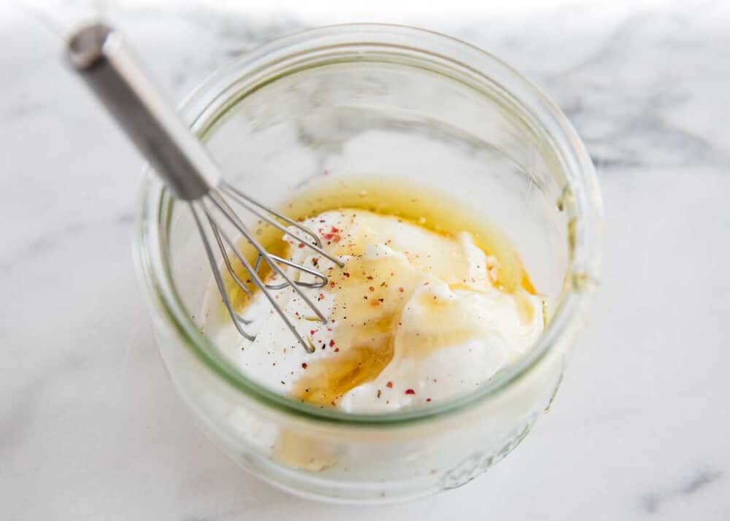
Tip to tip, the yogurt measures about 8 cm.
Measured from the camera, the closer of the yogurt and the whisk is the whisk.
